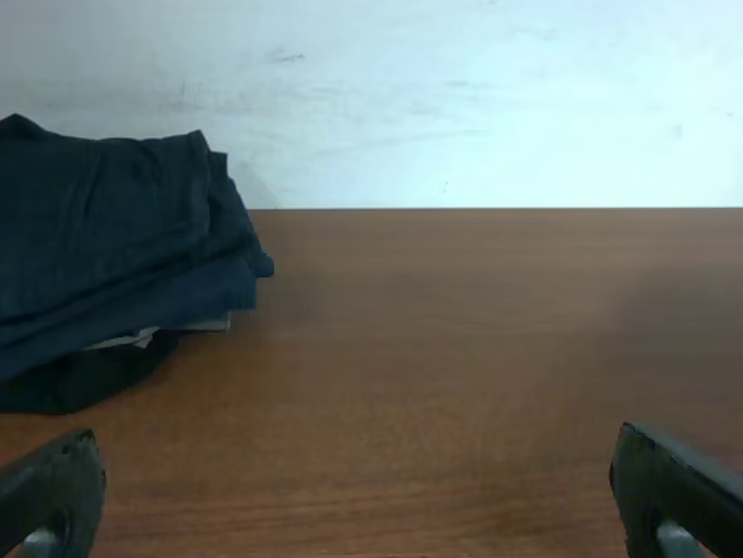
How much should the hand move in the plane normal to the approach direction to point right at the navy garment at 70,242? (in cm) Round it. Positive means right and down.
-22, 8
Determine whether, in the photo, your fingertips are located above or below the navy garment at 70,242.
below
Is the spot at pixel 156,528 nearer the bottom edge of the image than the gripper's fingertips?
yes
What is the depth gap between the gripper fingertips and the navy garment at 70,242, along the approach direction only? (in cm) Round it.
29
